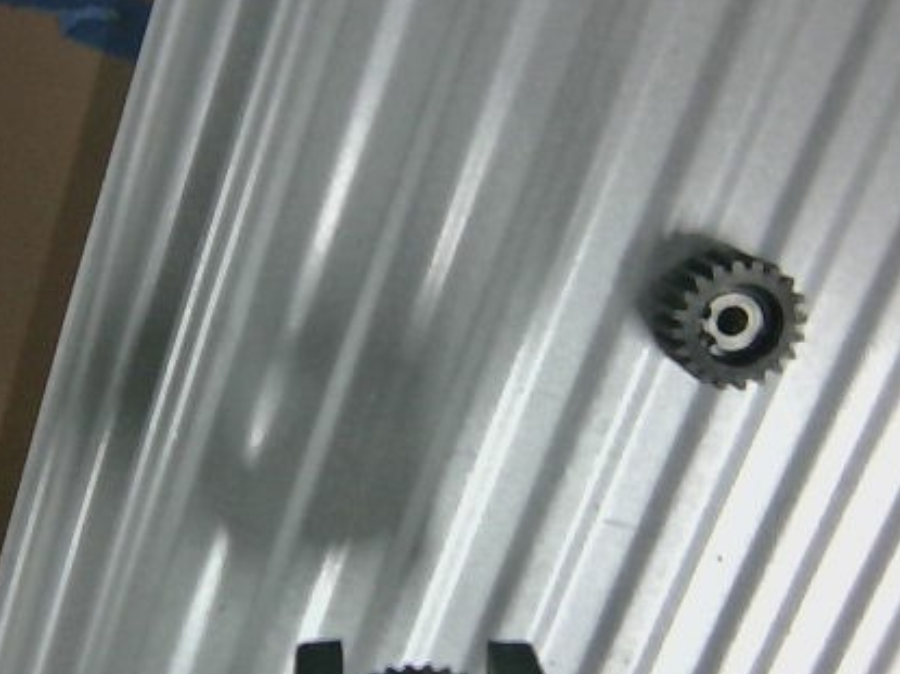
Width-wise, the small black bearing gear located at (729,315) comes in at 2.2 centimetres.
